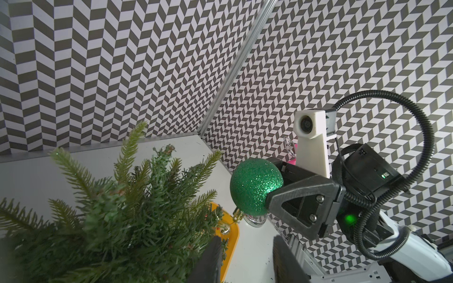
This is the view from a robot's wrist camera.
To be in line with the glittery green ornament at x=257, y=178, the fingertips should slide 1.9 cm right.
Ignoring sideways offset, the glittery green ornament at x=257, y=178 is ahead of the fingertips along the tool axis by 6.1 cm.
